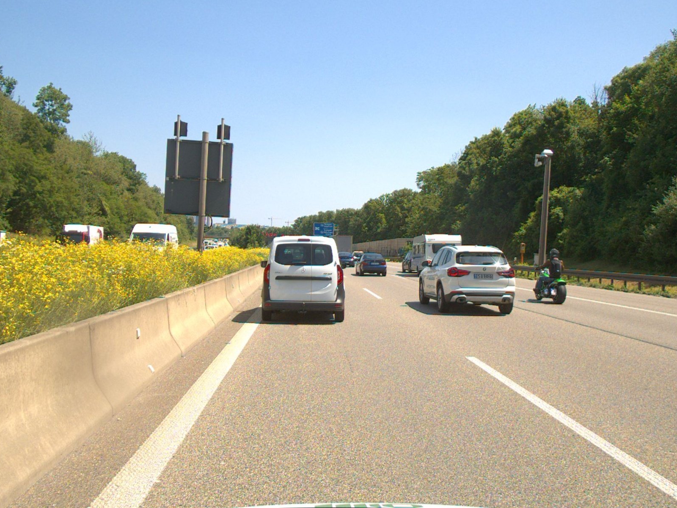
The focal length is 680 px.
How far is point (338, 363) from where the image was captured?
951 centimetres

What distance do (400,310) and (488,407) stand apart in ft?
35.9

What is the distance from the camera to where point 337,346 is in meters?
10.9

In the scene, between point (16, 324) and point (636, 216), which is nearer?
point (16, 324)

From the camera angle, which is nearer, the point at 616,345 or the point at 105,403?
the point at 105,403

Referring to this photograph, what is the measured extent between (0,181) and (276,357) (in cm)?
7243

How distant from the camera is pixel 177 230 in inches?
1526

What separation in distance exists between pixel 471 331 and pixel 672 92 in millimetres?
39306

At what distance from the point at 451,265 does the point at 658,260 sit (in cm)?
3028

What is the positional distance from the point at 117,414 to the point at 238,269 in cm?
1559

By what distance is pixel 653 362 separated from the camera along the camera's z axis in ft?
32.4

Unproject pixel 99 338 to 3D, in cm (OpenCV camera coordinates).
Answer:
(-220, 74, 626)

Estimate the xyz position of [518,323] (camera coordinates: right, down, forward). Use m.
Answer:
(3.90, 1.44, 14.84)

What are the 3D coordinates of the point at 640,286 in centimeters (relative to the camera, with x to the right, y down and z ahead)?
(1329, 135, 3015)

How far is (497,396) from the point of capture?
7355 mm

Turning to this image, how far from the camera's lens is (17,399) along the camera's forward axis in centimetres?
447

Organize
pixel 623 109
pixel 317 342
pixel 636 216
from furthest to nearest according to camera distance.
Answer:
pixel 623 109 → pixel 636 216 → pixel 317 342

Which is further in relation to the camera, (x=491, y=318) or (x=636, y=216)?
(x=636, y=216)

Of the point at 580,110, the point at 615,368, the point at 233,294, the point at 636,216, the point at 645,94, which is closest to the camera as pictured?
the point at 615,368

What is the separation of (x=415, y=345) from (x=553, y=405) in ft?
14.8

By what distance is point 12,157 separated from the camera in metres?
75.4

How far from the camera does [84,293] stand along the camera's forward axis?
6.63 meters

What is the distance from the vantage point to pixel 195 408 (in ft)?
21.8
